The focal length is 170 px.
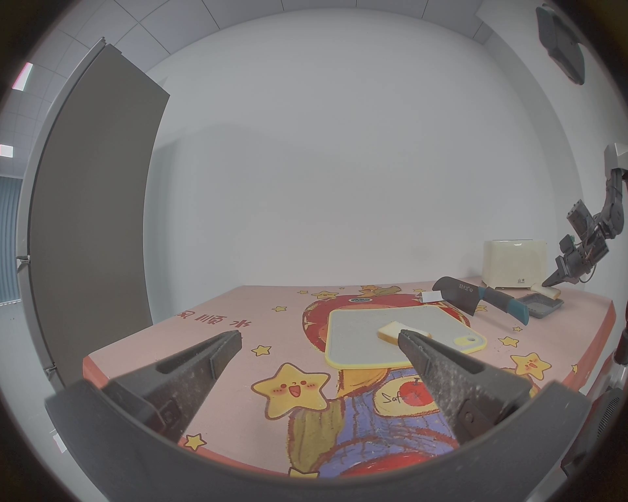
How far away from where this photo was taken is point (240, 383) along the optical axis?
15.8cm

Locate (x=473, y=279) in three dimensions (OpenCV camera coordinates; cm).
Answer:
(64.4, 12.4, 56.0)

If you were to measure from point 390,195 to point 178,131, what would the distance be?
1.118 metres

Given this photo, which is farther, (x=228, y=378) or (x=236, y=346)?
(x=228, y=378)

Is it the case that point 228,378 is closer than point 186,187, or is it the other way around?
point 228,378

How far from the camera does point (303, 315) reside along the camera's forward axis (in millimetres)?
373

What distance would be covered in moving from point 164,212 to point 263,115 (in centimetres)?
66.5

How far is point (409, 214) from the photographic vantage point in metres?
0.618

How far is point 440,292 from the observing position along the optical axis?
39.1cm

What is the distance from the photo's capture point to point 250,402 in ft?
0.433

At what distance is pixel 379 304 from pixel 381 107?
811mm

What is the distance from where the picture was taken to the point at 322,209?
2.095ft

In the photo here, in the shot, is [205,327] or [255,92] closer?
[205,327]

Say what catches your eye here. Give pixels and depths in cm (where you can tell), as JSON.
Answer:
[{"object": "knife", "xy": [480, 296]}, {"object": "board", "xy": [356, 340], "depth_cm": 25.3}]

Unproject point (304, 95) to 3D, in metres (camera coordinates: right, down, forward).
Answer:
(-0.057, -0.702, 0.630)

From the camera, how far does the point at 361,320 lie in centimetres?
32.7

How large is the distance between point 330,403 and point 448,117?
112.3 centimetres

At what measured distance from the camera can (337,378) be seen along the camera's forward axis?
17.4cm
